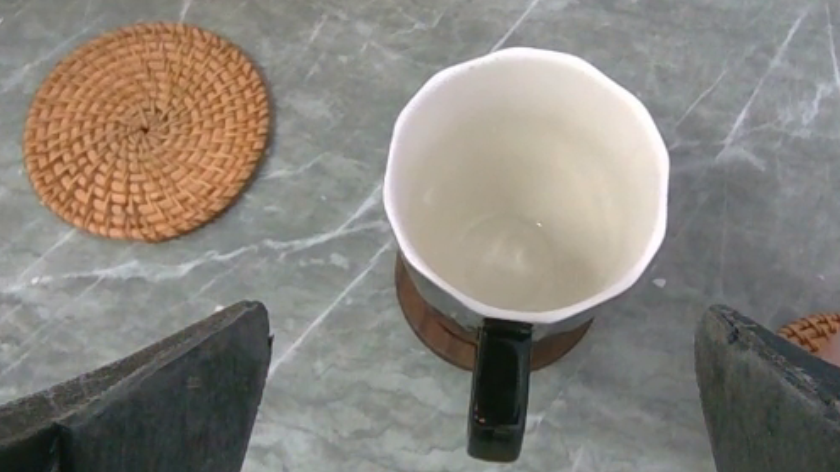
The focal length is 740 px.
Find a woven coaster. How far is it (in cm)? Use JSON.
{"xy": [149, 115], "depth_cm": 32.9}
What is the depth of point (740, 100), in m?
0.36
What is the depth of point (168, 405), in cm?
10.6
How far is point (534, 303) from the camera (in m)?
0.31
